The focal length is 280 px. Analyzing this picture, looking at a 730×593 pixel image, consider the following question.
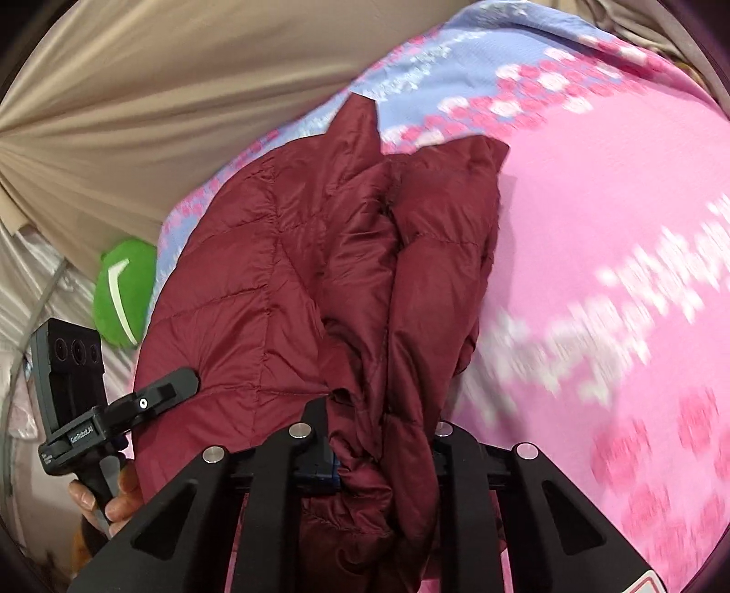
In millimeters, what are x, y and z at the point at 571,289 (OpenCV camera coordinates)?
(132, -11, 148)

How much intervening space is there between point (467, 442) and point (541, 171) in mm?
243

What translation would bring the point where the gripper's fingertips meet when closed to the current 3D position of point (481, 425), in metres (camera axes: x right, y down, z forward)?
(0.065, 0.033, 0.016)

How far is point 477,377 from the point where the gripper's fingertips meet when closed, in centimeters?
7.3

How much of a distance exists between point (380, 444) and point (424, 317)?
0.149 feet

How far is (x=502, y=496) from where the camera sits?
0.063 meters

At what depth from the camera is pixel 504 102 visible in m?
0.257

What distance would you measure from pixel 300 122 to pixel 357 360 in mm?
595

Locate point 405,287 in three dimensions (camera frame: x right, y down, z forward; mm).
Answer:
(14, -7, 105)

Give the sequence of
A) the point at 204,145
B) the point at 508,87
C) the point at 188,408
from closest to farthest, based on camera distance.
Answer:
1. the point at 188,408
2. the point at 508,87
3. the point at 204,145

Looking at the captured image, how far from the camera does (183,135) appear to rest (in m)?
0.442

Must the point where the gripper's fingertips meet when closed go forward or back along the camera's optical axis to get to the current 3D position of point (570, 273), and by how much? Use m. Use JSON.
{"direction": "forward", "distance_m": 0.024}

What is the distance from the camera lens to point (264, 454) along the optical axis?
6.9 cm

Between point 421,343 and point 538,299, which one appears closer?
point 421,343

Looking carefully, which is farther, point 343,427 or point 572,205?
point 572,205

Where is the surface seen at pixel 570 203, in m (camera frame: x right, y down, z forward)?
(0.164, -0.083, 0.174)

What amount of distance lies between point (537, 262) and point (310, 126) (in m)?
0.487

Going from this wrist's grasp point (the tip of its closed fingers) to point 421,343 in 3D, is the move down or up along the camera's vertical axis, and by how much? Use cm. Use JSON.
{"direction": "up", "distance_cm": 2.4}

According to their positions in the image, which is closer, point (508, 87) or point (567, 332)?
point (567, 332)

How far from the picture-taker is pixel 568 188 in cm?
18.0

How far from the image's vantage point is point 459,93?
0.305 metres

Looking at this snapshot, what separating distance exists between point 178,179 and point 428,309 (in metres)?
0.755

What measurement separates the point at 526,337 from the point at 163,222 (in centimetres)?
91.5

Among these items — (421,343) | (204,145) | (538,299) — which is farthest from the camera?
(204,145)

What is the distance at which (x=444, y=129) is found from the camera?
0.992 feet

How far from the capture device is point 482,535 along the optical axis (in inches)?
1.59

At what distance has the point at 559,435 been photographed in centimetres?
11.6
